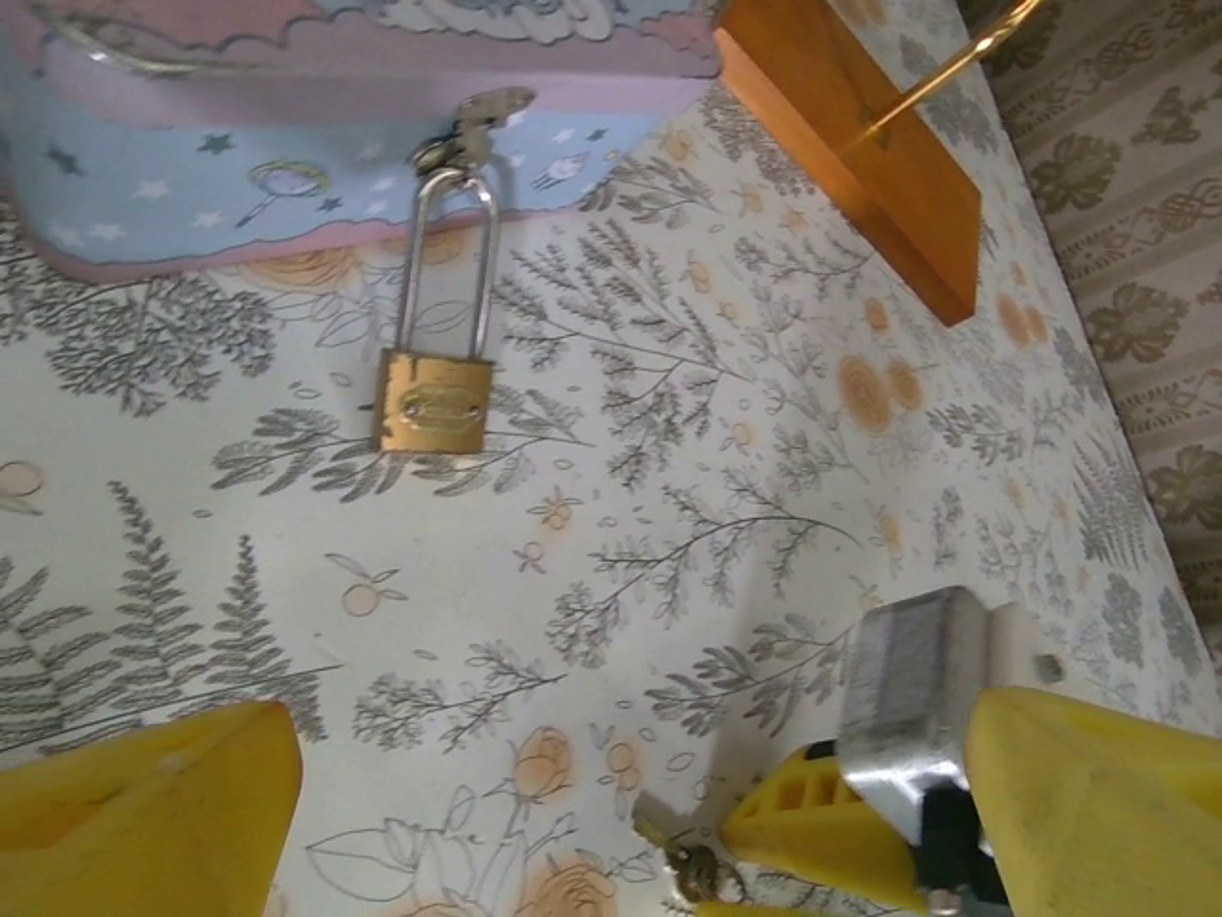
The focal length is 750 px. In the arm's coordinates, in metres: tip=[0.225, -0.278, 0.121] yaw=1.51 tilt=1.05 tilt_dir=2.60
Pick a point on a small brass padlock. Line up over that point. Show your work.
Small brass padlock: at (434, 400)
Where the gripper would land: (344, 761)
Error right in the picture ≈ 0.004 m
Error up in the picture ≈ 0.085 m
Picture right, in the arm's axes = (cos(yaw), sin(yaw)) = (cos(1.51), sin(1.51)) = (0.061, 0.998)
Picture up, in the arm's axes = (-sin(yaw), cos(yaw)) = (-0.998, 0.061)
Move = error right × picture right + error up × picture up = 0.004 × (0.061, 0.998) + 0.085 × (-0.998, 0.061) = (-0.085, 0.009) m
Target = tip + move = (0.225, -0.278) + (-0.085, 0.009) = (0.140, -0.269) m
Distance to move = √((-0.085)² + 0.009²) = 0.085 m
Lined up before the move (within 0.02 m)? 0.085 ≥ 0.02, so no
